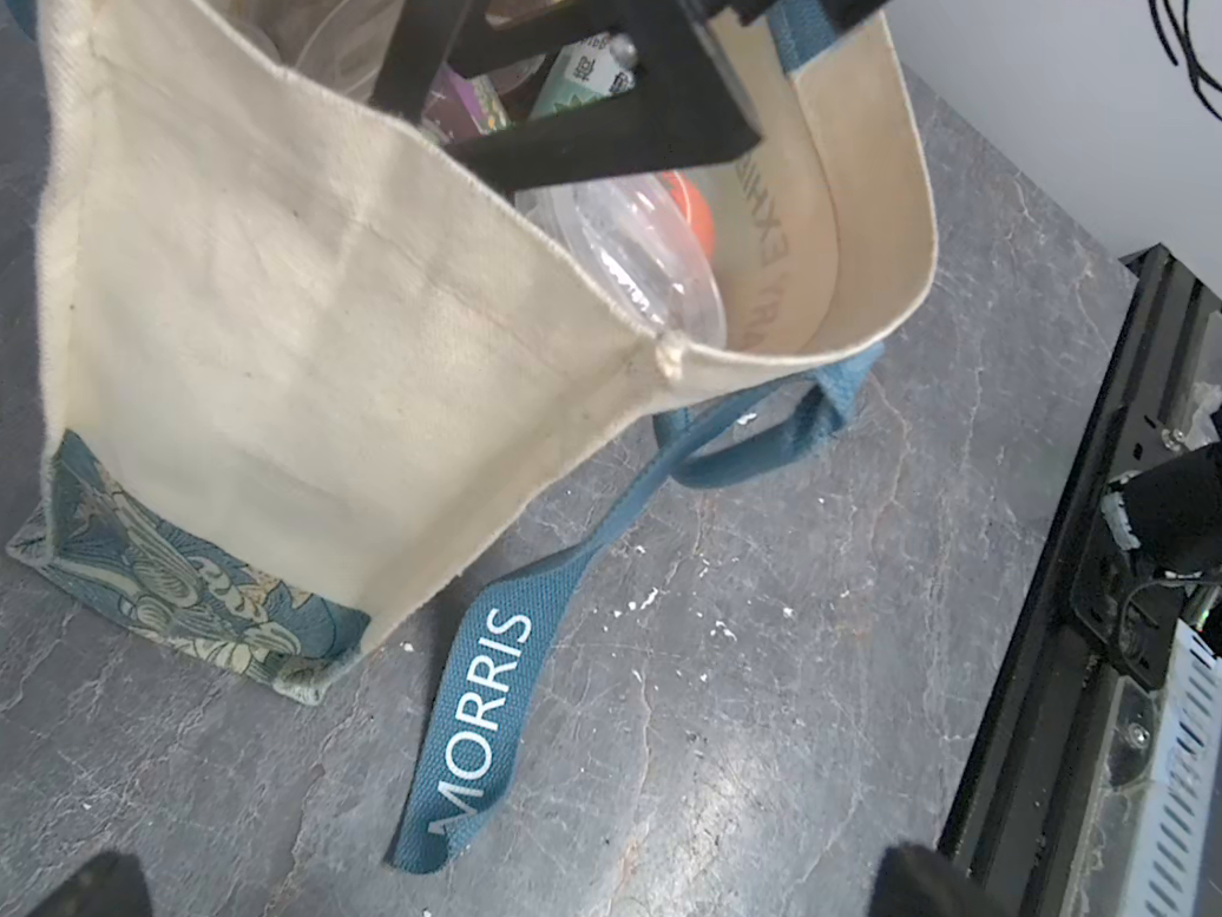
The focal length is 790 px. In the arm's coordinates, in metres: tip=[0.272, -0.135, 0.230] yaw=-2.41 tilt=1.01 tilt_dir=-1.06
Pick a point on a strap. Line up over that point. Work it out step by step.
Strap: at (504, 641)
Spot straight below the gripper: (304, 904)
Error right in the picture ≈ 0.067 m
Error up in the picture ≈ 0.088 m
Picture right, in the arm's axes = (cos(yaw), sin(yaw)) = (cos(-2.41), sin(-2.41)) = (-0.744, -0.668)
Picture up, in the arm's axes = (-sin(yaw), cos(yaw)) = (0.668, -0.744)
Move = error right × picture right + error up × picture up = 0.067 × (-0.744, -0.668) + 0.088 × (0.668, -0.744) = (0.009, -0.110) m
Target = tip + move = (0.272, -0.135) + (0.009, -0.110) = (0.281, -0.245) m
Distance to move = √(0.009² + (-0.110)²) = 0.110 m
Lined up to begin with (within 0.02 m)? 0.110 ≥ 0.02, so no
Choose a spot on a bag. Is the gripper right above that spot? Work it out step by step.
Bag: at (339, 360)
Spot straight below the gripper: (304, 904)
Error right in the picture ≈ -0.024 m (measured parallel to the ground, though from here the point appears right of the landing spot)
Error up in the picture ≈ 0.091 m
Picture right, in the arm's axes = (cos(yaw), sin(yaw)) = (cos(-2.41), sin(-2.41)) = (-0.744, -0.668)
Picture up, in the arm's axes = (-sin(yaw), cos(yaw)) = (0.668, -0.744)
Move = error right × picture right + error up × picture up = -0.024 × (-0.744, -0.668) + 0.091 × (0.668, -0.744) = (0.079, -0.052) m
Target = tip + move = (0.272, -0.135) + (0.079, -0.052) = (0.351, -0.187) m
Distance to move = √(0.079² + (-0.052)²) = 0.095 m
Lined up (within 0.02 m)? 0.095 ≥ 0.02, so no
